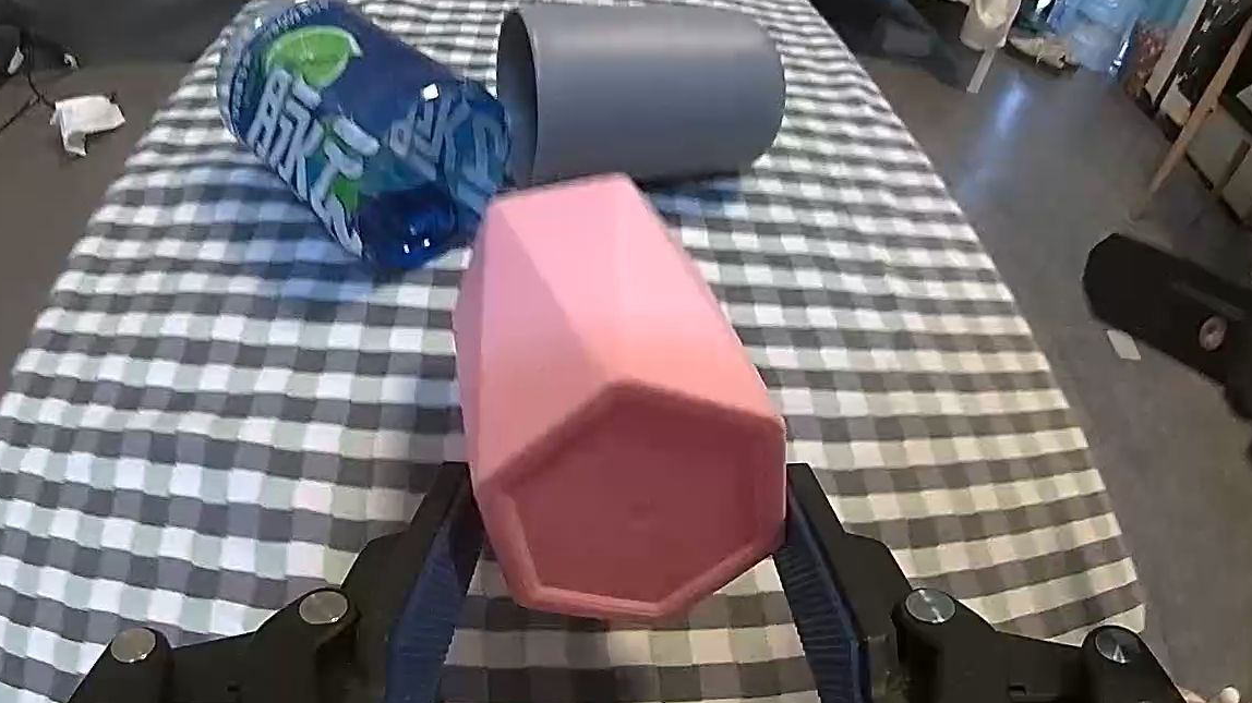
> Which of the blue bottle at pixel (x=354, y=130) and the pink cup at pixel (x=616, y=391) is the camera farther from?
My answer is the blue bottle.
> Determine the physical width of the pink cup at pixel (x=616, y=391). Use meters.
roughly 0.047 meters
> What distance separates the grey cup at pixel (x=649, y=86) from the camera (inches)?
Looks like 8.9 inches.
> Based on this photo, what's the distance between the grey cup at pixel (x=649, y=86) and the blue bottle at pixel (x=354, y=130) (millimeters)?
approx 102 millimeters
